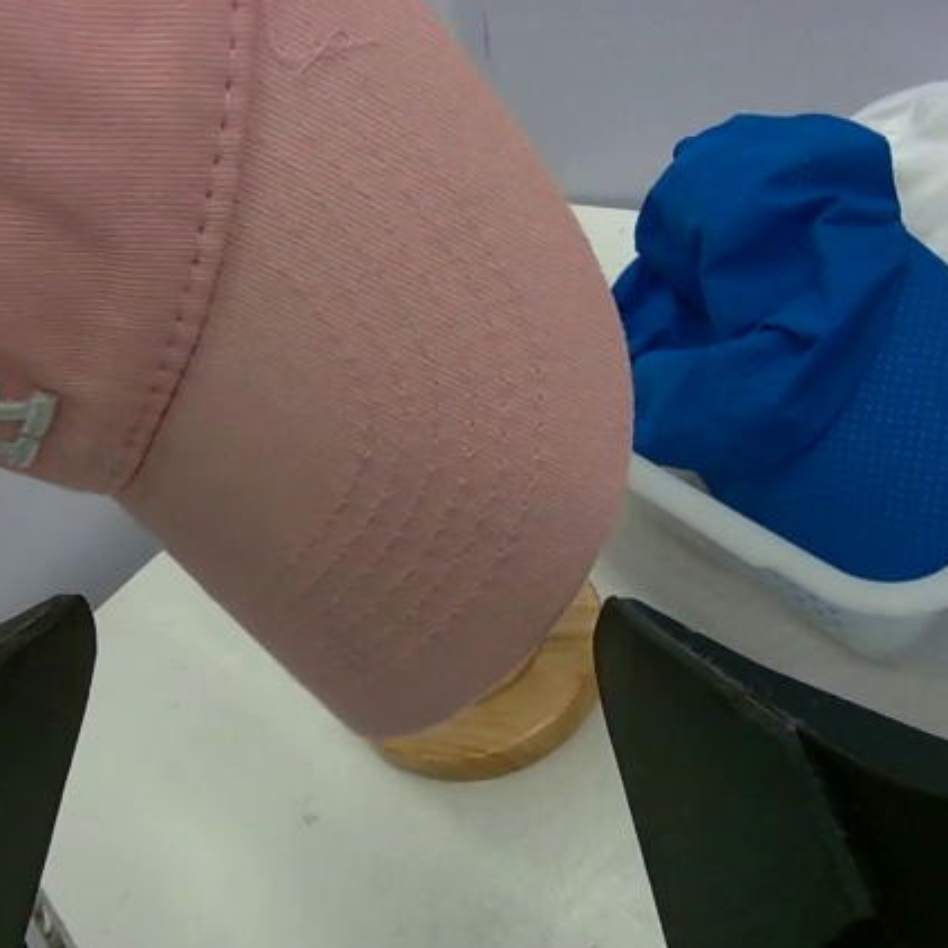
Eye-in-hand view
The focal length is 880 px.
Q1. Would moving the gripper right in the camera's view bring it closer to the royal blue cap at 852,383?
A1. yes

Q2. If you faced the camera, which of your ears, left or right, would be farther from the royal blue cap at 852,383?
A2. right

